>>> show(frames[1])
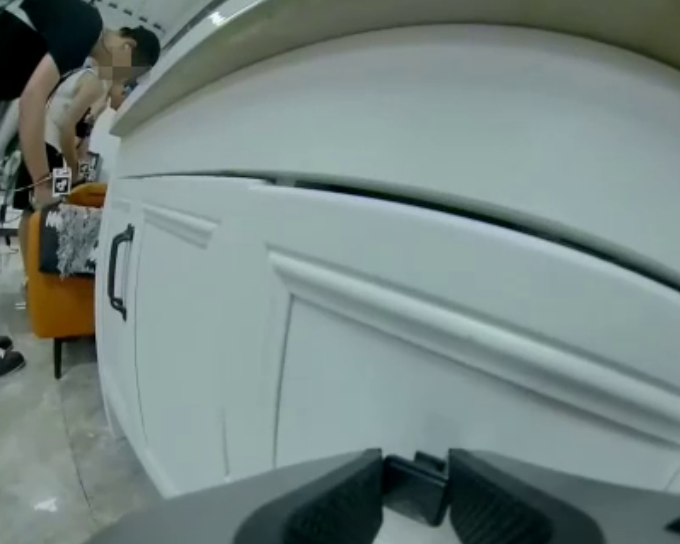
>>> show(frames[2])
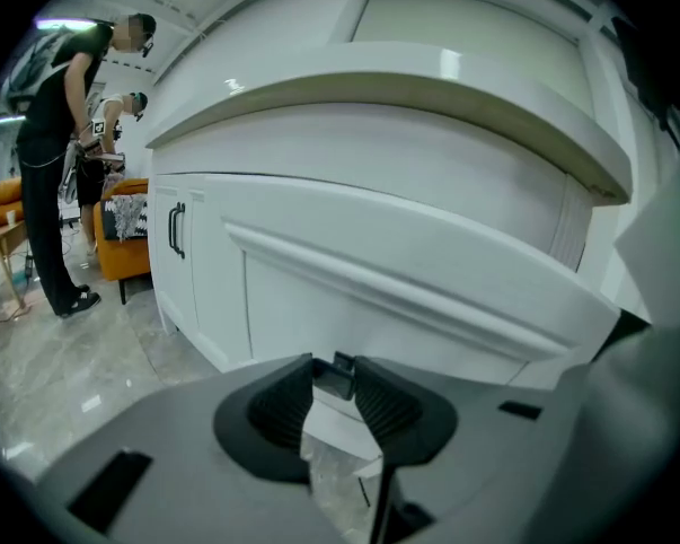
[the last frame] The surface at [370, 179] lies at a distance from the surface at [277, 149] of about 12.3 cm.
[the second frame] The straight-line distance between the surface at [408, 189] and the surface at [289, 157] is 13.7 cm.
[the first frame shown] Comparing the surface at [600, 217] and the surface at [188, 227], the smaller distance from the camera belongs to the surface at [600, 217].
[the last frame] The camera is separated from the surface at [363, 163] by 14.6 cm.
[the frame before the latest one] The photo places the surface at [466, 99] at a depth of 9.3 cm.
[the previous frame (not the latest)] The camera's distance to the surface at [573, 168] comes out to 6.6 cm.
